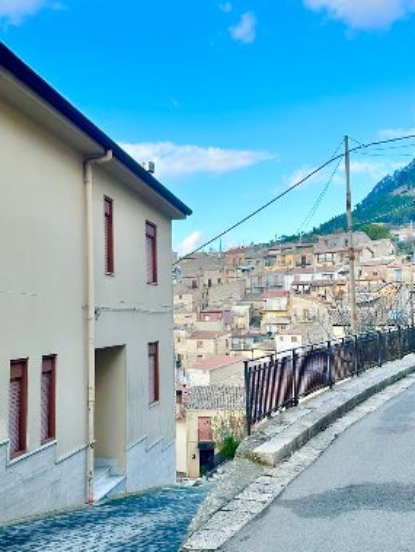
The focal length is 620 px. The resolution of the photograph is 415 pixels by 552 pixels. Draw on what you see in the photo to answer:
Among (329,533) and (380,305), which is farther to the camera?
(380,305)

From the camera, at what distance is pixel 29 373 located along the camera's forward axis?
8539mm

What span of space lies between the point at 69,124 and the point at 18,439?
459 centimetres

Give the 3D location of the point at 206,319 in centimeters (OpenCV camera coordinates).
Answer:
(-19, 460, 6571)

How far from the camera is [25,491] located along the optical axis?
8.23m

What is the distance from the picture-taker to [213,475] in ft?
27.4

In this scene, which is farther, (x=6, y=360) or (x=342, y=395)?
(x=342, y=395)

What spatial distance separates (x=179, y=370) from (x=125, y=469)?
146ft

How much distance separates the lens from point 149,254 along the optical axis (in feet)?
49.3

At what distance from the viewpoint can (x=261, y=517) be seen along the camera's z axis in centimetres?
612

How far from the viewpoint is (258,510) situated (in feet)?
20.7

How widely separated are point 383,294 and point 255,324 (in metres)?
27.0

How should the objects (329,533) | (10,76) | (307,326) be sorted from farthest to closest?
(307,326) > (10,76) > (329,533)

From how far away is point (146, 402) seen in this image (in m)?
14.5

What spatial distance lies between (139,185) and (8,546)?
8720mm

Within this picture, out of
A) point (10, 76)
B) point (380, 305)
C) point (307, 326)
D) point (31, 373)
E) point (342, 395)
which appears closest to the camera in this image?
point (10, 76)

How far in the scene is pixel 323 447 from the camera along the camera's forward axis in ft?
29.2

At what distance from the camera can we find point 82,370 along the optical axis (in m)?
10.5

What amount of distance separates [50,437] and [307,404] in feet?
15.9

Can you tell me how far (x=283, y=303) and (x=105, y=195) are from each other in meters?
61.5

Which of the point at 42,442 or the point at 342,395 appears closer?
the point at 42,442

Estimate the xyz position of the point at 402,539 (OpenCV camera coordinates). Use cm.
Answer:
(162, 220, 531)

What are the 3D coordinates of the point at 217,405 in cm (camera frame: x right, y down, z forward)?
(63, 828, 3997)
